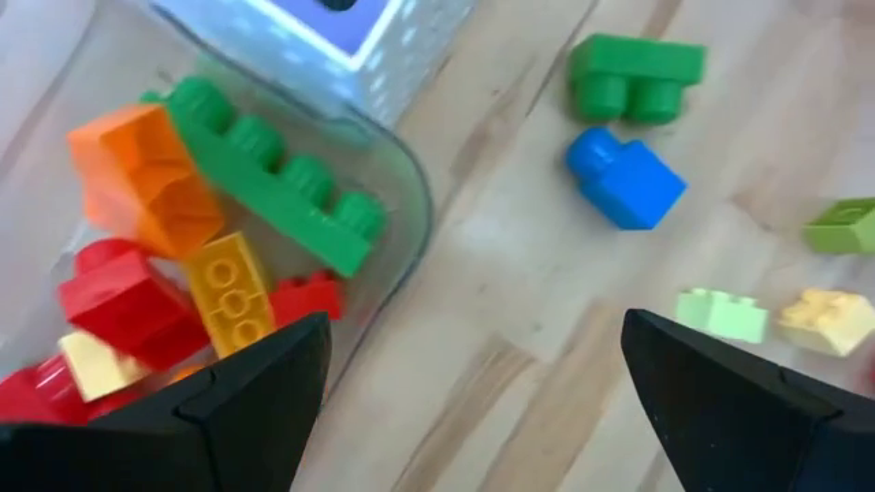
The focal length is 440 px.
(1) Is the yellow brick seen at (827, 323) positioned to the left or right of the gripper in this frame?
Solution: Right, I think.
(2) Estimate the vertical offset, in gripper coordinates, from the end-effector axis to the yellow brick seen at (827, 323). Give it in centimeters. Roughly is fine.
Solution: The gripper should go 7 cm down.
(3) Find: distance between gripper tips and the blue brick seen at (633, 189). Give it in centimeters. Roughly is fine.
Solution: Close to 16 cm.
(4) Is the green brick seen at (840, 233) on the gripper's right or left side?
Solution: Hmm, right.
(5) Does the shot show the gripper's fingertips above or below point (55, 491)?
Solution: The gripper's fingertips appear above point (55, 491) in the shot.
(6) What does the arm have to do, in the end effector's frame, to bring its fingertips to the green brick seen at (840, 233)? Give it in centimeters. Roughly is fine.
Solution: Go 22 cm right, 2 cm down and 14 cm forward.
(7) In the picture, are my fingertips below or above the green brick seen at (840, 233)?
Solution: In the picture, the fingertips are below the green brick seen at (840, 233).
